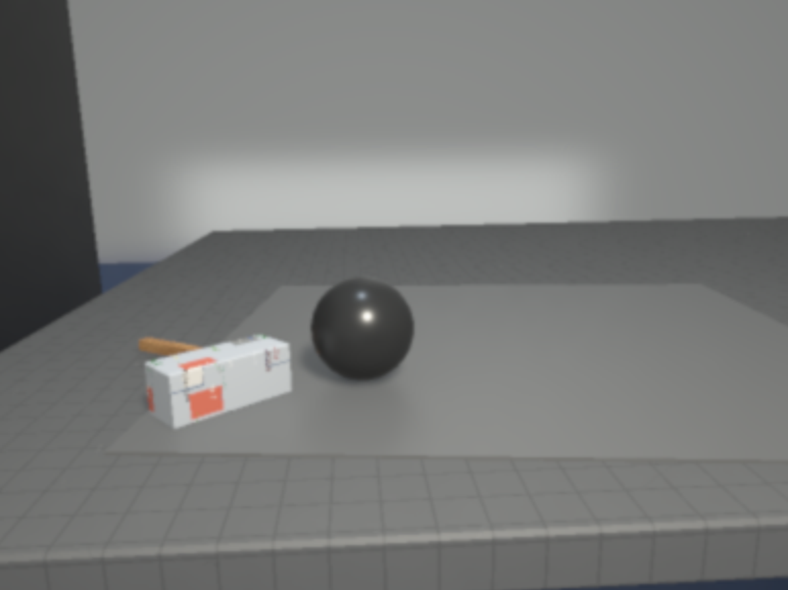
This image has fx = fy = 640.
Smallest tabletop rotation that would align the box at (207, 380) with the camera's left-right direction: 45°
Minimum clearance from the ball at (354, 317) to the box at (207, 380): 1.7 centimeters
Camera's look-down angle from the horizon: 13°
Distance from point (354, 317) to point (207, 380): 9.1 centimeters
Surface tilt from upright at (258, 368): 0°
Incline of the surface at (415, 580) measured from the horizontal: 90°
